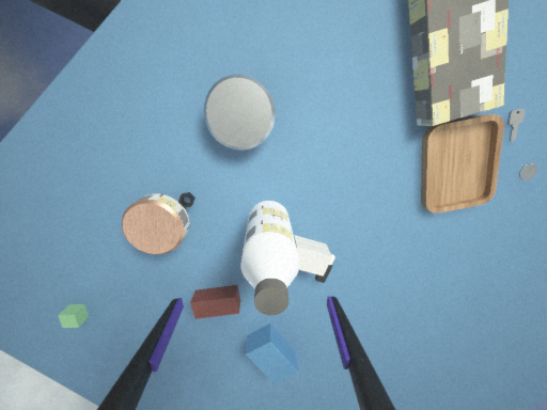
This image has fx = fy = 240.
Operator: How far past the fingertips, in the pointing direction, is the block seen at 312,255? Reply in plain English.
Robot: Around 0.187 m forward.
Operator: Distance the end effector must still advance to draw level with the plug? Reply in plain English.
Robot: Something like 0.212 m.
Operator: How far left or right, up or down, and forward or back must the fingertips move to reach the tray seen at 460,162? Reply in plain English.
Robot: Go 0.283 m to the right, 0.021 m up and 0.236 m forward.
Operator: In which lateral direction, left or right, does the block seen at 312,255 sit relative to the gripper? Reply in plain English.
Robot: Right, as far as I can tell.
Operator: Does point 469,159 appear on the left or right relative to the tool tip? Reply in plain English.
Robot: Right, I think.
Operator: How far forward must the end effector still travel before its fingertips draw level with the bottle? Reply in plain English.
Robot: 0.090 m ahead.
